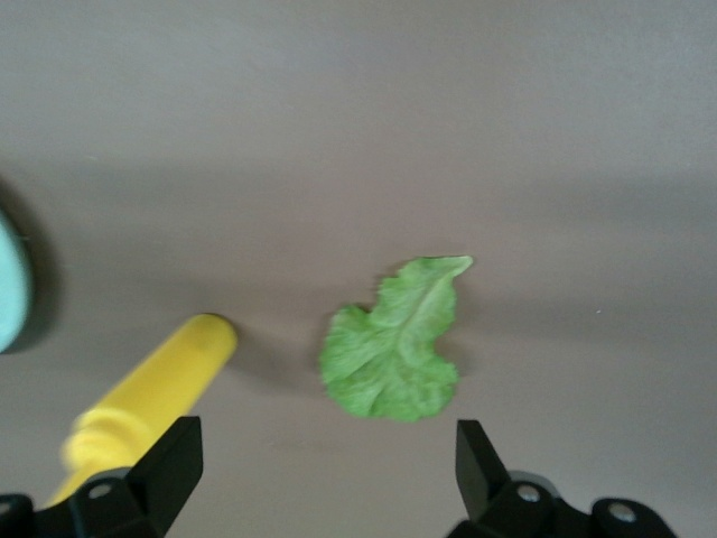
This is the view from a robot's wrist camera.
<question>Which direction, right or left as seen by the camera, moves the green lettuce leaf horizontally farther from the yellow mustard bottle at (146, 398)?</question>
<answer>Right.</answer>
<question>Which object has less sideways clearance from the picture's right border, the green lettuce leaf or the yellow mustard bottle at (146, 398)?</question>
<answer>The green lettuce leaf.</answer>
